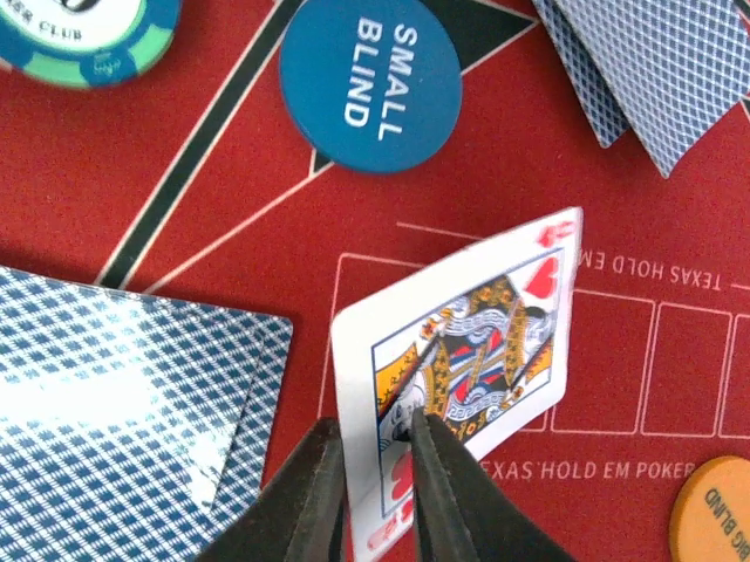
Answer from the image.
To line the hand up with the orange disc at pixel 709,526, how far left or right, and how far up or down in m? Format: JSON Use signs: + is right and down.
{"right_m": 0.117, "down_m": 0.077}
Compute the distance between the fingertips and the blue disc at pixel 370,69. Measure in m. Format: JSON
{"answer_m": 0.089}
The orange disc at pixel 709,526: how far in front of the fingers, along the direction the hand points in m? Format: JSON
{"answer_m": 0.035}
Align with the card at pixel 462,342: left or right? Format: JSON
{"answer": "right"}
If the end effector travels 0.06 m straight along where it's pointed, does it stop short of the card at pixel 462,342? Format: JSON
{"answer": false}
